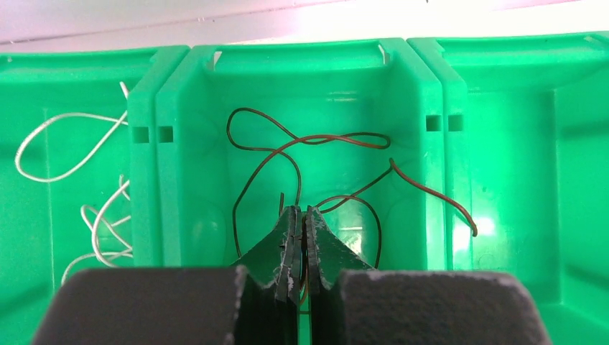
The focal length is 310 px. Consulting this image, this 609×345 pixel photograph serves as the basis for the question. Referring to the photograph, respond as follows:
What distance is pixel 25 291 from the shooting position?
0.613 feet

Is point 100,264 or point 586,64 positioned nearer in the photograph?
point 586,64

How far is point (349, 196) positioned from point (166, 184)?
0.369ft

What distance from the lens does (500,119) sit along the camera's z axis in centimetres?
20.2

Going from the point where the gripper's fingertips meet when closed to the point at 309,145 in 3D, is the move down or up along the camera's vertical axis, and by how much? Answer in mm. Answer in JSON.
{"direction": "up", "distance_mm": 38}

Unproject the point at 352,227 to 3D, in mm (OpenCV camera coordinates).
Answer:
(29, 34, 205)

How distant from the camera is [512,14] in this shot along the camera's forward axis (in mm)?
210

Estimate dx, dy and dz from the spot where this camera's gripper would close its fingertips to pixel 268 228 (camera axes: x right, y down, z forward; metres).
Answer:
(-0.025, 0.017, 0.058)

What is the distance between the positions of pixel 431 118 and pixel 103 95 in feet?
0.60

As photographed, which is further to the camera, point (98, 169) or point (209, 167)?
point (98, 169)

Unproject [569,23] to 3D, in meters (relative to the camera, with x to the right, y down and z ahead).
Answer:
(0.175, -0.102, 0.207)

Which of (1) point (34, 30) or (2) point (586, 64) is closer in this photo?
(2) point (586, 64)

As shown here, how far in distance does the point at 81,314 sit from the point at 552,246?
0.819 feet

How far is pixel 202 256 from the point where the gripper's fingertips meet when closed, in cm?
5.8

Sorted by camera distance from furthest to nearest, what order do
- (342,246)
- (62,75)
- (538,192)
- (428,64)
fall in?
(538,192) > (62,75) > (428,64) > (342,246)

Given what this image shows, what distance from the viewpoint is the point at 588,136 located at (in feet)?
0.57

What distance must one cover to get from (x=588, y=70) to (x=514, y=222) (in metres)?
0.10

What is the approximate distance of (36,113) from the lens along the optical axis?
0.19 meters

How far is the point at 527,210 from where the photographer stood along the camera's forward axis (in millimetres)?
202

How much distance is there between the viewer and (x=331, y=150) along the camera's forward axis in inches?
8.08

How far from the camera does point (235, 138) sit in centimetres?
20.7

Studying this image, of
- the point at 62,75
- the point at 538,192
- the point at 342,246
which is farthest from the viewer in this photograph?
the point at 538,192

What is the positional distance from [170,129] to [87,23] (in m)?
0.15

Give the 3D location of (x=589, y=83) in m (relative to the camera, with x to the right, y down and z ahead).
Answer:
(0.156, -0.051, 0.171)

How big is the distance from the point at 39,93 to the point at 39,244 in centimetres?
9.6

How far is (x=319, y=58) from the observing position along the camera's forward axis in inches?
6.48

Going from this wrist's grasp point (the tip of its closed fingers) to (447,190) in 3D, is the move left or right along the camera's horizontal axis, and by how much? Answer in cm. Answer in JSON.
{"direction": "right", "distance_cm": 5.9}
